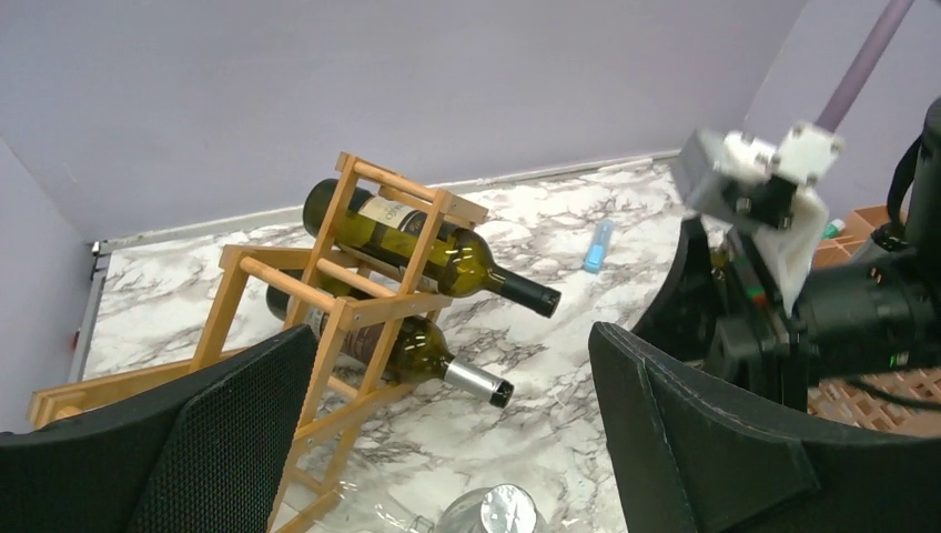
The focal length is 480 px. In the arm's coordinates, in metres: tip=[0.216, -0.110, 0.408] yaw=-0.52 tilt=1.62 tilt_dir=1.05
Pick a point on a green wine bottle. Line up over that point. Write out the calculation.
Green wine bottle: at (444, 247)
Spot straight below the gripper: below the picture
Error right in the picture ≈ -0.007 m
Error up in the picture ≈ 0.269 m
Picture right, in the arm's axes = (cos(yaw), sin(yaw)) = (cos(-0.52), sin(-0.52)) = (0.868, -0.497)
Picture up, in the arm's axes = (-sin(yaw), cos(yaw)) = (0.497, 0.868)
Move = error right × picture right + error up × picture up = -0.007 × (0.868, -0.497) + 0.269 × (0.497, 0.868) = (0.128, 0.237) m
Goal = tip + move = (0.216, -0.110) + (0.128, 0.237) = (0.344, 0.127) m
Distance to move = √(0.128² + 0.237²) = 0.269 m
Lined up before moving (within 0.02 m)? 0.269 ≥ 0.02, so no
